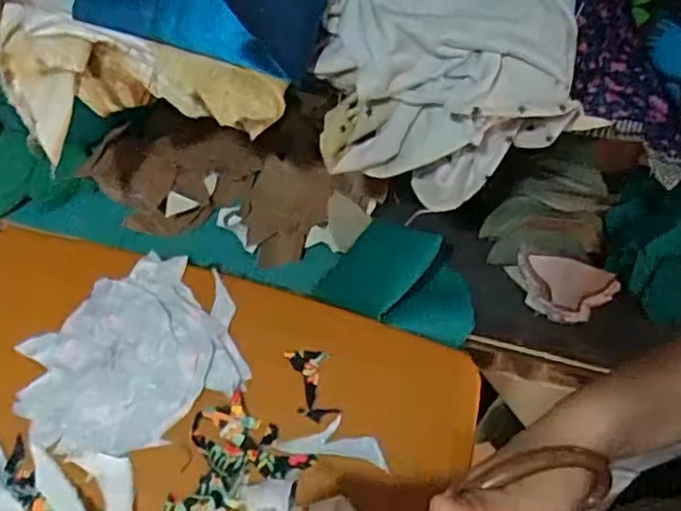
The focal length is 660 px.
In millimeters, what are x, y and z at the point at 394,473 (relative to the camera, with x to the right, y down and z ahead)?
(42, 168, 517)

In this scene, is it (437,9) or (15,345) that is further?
(15,345)

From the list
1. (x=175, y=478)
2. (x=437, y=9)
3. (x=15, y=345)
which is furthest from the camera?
(x=15, y=345)

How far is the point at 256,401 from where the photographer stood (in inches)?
21.77

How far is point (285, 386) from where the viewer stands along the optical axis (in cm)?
55.9

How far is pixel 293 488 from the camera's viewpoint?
51.1 centimetres

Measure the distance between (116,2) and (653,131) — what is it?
1.322ft

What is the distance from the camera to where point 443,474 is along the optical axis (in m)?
0.51

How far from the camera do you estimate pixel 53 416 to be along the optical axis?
1.771 ft

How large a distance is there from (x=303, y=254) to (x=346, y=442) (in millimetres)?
254

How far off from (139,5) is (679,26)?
1.276ft

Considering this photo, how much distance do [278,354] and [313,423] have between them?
2.65 inches

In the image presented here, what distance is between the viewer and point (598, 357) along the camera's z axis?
2.211ft

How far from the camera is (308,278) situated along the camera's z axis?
28.59 inches

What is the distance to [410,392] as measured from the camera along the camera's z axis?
1.796ft

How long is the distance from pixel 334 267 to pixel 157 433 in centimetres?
26.4

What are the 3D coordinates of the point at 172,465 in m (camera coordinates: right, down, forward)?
(-0.129, 0.162, 0.526)

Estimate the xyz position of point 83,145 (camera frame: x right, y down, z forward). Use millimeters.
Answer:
(-292, -126, 769)

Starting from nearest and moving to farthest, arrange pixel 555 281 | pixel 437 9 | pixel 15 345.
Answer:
pixel 437 9
pixel 15 345
pixel 555 281

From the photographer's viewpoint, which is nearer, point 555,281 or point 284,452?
point 284,452

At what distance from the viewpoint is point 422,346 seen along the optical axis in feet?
1.89

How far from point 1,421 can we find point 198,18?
0.35 m
